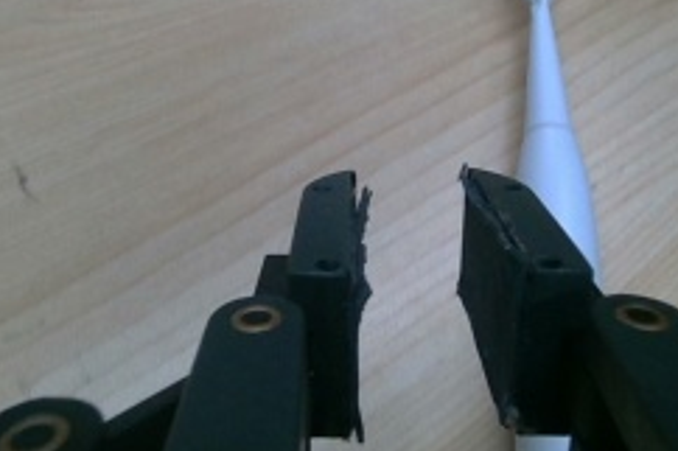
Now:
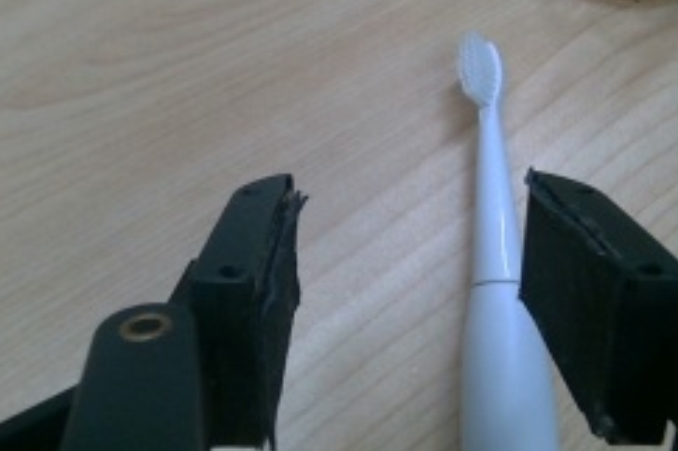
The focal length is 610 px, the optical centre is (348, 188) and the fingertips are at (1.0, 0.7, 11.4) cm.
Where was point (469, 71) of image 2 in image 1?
out of view
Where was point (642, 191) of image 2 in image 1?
[669, 87]
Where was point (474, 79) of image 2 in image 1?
out of view
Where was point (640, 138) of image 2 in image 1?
[667, 47]
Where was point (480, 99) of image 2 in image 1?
out of view
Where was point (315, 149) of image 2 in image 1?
[386, 34]
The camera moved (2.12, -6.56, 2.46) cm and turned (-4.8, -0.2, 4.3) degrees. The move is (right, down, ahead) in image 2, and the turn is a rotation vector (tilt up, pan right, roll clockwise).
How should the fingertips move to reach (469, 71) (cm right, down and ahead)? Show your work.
Match in image 1: out of view, so can't triangulate
Depth by eye ≈ 19.1 cm
Right of the camera = (x - centre x) × depth / focal length = (469 - 348) × 19.1 / 610 = 3.8 cm
Down from the camera = (y - centre y) × depth / focal length = (71 - 188) × 19.1 / 610 = -3.7 cm
Offset = (right, down, depth) - fingertips = (3.8, -3.7, 19.1) - (1.0, 0.7, 11.4) = (2.8, -4.4, 7.7) cm
Would the fingertips close on that exact spot? no
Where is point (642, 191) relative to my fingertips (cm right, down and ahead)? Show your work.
Match in image 1: (669, 87)
Lens distortion: small
With the camera's turn undone = (669, 87) rotated by (4.8, 0.2, -4.3) degrees = (667, 9)
Shift in y = 9 - 191 = -182 px
Pixels from centre = 9 - 188 = -179 px
Depth = (focal length × move down - pixels from centre × move ahead) / shift = (610 × (-6.56) - (-179) × 2.46) / (-182) = (-4001.6 - (-440.34)) / (-182) = -3561.26 / (-182) = 19.6 cm
Right of the camera = (x - centre x) × depth / focal length = (642 - 348) × 19.6 / 610 = 9.4 cm
Down from the camera = (y - centre y) × depth / focal length = (191 - 188) × 19.6 / 610 = 0.1 cm
Offset = (right, down, depth) - fingertips = (9.4, 0.1, 19.6) - (1.0, 0.7, 11.4) = (8.4, -0.6, 8.2) cm
Would the fingertips close on that exact spot? no
